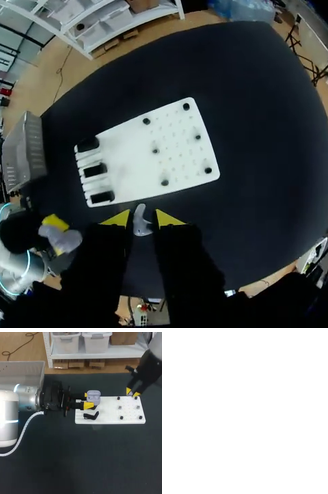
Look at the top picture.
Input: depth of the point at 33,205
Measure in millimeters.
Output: 175 mm
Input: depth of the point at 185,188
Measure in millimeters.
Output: 258 mm
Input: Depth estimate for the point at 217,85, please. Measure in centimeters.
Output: 24.1 cm
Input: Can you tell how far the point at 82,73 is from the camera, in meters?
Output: 1.210 m
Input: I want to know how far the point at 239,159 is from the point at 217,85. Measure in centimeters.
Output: 14.9 cm
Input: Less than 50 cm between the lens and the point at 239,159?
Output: Yes
